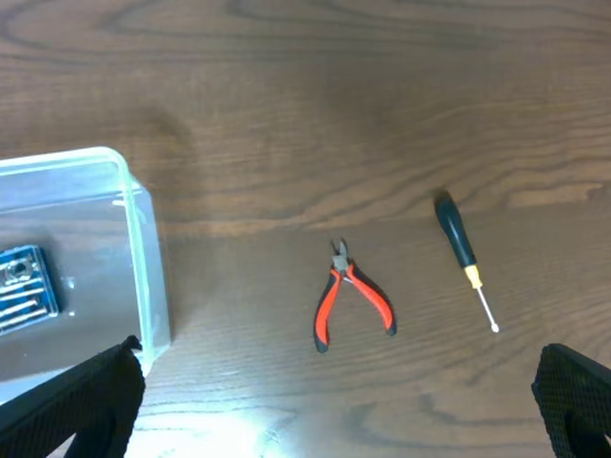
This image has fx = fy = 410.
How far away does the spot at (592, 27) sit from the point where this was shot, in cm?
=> around 48.0 centimetres
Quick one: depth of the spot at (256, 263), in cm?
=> around 42.6 centimetres
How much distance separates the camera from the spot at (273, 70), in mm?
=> around 457 millimetres
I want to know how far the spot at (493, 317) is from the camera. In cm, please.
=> around 42.5 centimetres
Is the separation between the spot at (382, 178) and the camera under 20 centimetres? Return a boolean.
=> false
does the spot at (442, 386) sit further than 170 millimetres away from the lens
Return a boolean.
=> true
